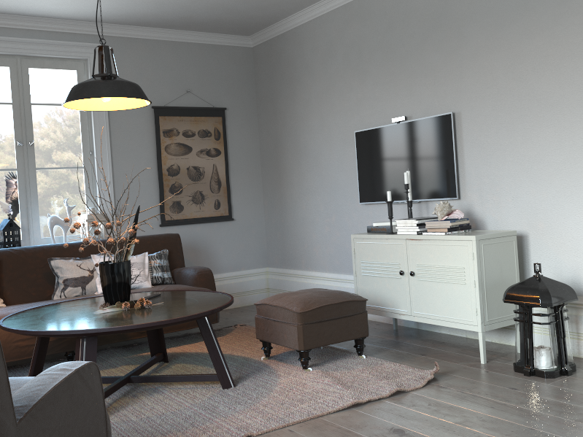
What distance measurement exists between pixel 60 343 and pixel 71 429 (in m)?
2.43

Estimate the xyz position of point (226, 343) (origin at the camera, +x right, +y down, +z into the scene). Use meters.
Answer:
(-0.48, 0.93, 4.81)

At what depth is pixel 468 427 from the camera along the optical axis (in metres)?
2.86

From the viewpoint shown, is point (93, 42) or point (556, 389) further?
point (93, 42)

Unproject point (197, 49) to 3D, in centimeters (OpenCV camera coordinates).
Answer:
(-93, -166, 634)

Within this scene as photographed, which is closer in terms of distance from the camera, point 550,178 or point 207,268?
point 550,178

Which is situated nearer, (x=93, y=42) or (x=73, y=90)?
(x=73, y=90)

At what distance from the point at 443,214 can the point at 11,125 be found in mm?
3649

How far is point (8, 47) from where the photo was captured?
5342 millimetres

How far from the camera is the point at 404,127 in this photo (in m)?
4.90

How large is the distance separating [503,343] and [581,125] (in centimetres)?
149

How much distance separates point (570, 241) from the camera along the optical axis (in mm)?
3886

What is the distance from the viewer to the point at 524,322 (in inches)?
140

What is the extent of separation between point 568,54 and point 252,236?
12.1 ft

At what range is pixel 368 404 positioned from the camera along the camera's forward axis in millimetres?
3245

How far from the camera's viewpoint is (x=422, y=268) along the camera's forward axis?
4.17 meters

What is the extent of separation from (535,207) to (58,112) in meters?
3.99

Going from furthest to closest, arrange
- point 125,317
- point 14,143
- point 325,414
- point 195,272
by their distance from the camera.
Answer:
1. point 14,143
2. point 195,272
3. point 125,317
4. point 325,414

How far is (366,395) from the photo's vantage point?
131 inches

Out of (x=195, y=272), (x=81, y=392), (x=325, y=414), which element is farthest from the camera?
(x=195, y=272)

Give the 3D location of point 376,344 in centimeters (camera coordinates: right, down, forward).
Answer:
(58, 87, 451)

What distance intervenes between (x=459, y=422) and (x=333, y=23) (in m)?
3.72

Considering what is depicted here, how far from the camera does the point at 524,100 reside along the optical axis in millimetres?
4067
